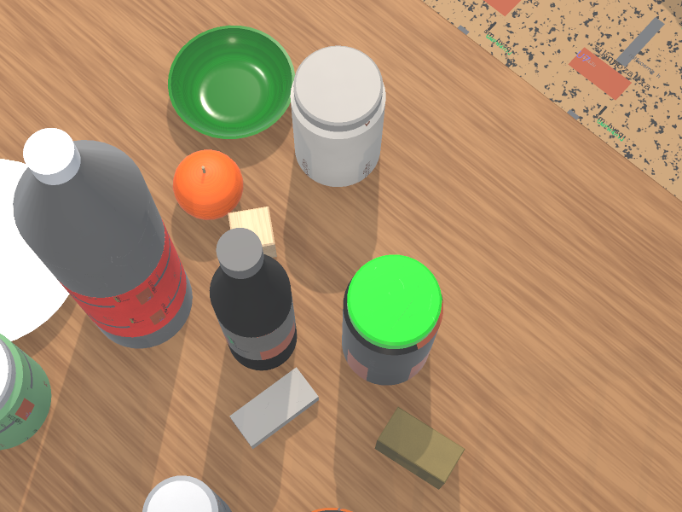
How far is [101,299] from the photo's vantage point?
741 millimetres

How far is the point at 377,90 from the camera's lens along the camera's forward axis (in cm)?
82.3

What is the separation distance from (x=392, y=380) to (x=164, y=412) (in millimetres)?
194

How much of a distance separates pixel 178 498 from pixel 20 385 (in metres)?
0.164

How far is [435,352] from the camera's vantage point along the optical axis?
0.884 metres

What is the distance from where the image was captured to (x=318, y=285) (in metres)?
0.902

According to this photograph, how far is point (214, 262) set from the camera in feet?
2.981

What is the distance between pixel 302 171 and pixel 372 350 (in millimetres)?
235

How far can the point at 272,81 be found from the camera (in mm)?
959

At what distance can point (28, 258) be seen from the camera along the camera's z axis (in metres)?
0.904

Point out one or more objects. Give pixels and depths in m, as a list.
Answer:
- bowl (231, 82): 0.961 m
- box (419, 448): 0.807 m

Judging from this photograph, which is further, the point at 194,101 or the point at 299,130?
the point at 194,101

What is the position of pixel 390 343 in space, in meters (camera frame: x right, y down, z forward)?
(0.036, 0.064, 0.746)

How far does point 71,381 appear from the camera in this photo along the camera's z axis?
87.4 centimetres

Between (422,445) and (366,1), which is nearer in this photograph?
(422,445)

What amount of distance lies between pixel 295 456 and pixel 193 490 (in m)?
0.155

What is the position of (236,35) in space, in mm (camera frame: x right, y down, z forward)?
(-98, -206, 960)

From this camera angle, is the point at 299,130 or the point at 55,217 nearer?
the point at 55,217
